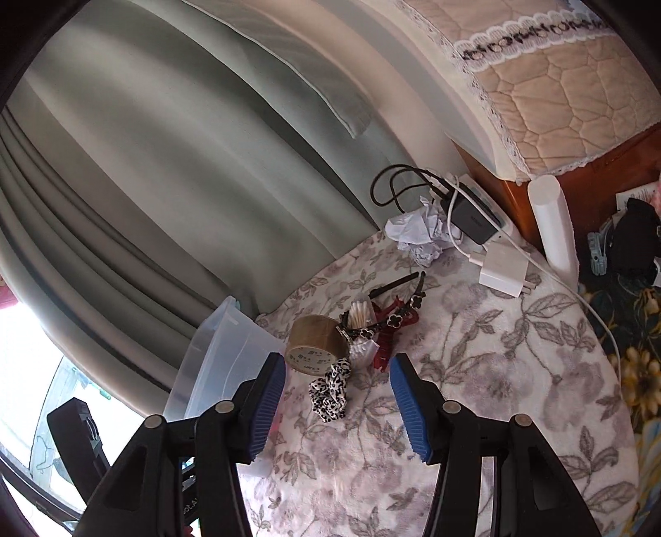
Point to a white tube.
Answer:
[554, 223]

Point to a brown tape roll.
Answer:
(316, 345)

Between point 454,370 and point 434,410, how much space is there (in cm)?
18.5

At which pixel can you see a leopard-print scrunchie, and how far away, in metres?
(331, 390), 0.289 metres

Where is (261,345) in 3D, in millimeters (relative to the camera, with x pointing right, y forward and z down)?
(-129, 430, 96)

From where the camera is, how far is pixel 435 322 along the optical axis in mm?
287

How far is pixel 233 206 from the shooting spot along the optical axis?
1.481ft

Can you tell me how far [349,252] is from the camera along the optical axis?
52.3 cm

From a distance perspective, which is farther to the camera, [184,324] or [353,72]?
[184,324]

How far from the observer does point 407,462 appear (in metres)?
0.203

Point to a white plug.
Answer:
(504, 273)

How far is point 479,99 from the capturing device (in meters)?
0.157

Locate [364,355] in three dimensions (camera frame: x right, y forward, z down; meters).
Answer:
(0.035, 0.298, 0.077)

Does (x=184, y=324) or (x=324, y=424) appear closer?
(x=324, y=424)

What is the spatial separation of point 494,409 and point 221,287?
624 millimetres

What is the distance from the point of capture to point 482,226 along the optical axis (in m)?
0.249

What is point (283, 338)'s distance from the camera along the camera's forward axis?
1.782 ft

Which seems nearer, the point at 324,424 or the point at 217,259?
the point at 324,424

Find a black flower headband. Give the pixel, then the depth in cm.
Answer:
(393, 318), 27.3 cm

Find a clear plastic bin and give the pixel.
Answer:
[215,364]

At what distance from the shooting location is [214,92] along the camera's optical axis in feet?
0.884

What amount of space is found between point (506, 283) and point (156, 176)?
58.5cm

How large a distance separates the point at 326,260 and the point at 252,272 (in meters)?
0.175
